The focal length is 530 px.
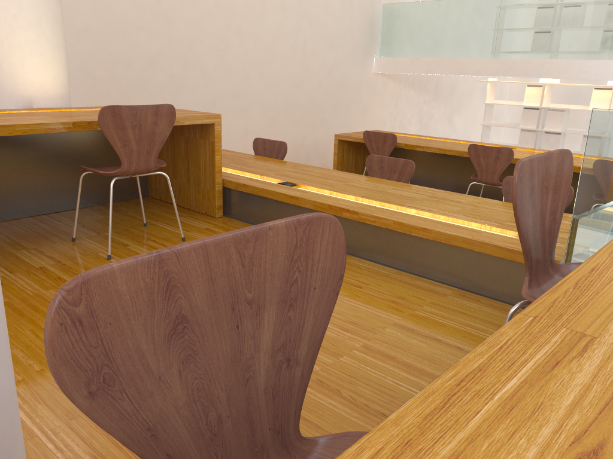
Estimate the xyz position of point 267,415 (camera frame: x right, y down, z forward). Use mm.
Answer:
(-46, 223, 637)

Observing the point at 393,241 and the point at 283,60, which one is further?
the point at 283,60

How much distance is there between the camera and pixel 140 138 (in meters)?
2.43

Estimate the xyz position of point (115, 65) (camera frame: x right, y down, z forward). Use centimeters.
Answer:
(-183, -158, 511)

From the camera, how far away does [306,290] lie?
0.67 m

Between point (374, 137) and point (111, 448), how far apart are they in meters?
4.24

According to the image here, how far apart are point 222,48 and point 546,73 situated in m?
3.92

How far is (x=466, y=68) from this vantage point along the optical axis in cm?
716

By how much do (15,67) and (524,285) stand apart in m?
2.90

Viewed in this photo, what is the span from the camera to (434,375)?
159 centimetres

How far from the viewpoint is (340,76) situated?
759cm

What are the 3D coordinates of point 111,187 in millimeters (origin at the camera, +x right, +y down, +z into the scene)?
(-884, -188, 2401)

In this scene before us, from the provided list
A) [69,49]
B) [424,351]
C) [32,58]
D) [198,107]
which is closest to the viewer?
[424,351]

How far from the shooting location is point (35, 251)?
99.0 inches

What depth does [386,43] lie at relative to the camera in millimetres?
8028

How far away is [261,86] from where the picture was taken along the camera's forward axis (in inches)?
257

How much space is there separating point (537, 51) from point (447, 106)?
11.4ft

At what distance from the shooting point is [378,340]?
1.79 meters

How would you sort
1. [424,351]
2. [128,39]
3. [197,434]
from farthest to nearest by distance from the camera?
[128,39] → [424,351] → [197,434]

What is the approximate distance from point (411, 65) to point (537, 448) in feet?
25.8

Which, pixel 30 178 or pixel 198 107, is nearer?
pixel 30 178

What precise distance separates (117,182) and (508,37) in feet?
18.2

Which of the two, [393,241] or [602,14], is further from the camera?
[602,14]
